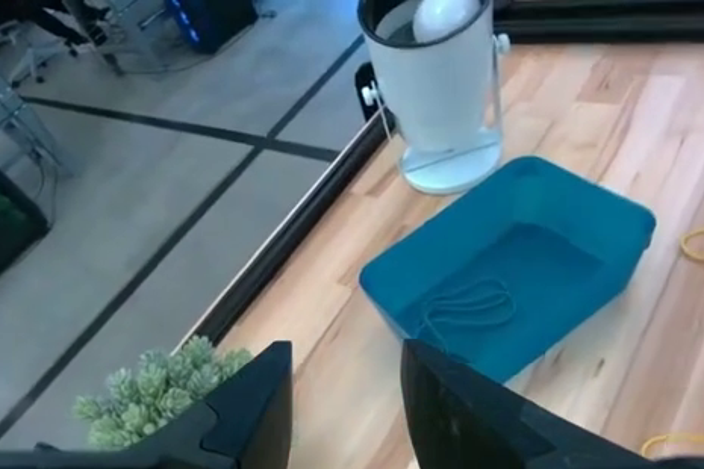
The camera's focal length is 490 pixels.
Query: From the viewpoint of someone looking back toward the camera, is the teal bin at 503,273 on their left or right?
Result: Left
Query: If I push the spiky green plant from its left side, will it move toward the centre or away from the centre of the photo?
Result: Toward the centre
